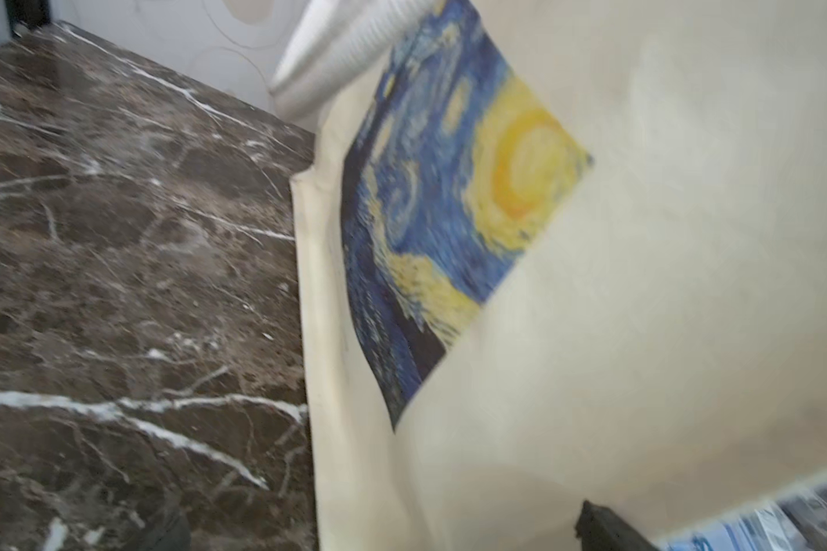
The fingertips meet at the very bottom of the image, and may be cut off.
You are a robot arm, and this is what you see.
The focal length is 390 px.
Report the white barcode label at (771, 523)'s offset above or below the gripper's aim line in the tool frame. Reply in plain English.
The up/down move of the end effector in its own frame that lines it up with the white barcode label at (771, 523) is 208 millimetres down.
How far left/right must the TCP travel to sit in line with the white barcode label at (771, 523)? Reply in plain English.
The side-to-side move that centers the gripper on the white barcode label at (771, 523) is 325 millimetres to the right.
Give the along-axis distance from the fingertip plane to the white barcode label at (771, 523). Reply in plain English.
The forward distance from the fingertips along the gripper's pointing direction to the white barcode label at (771, 523) is 151 millimetres.
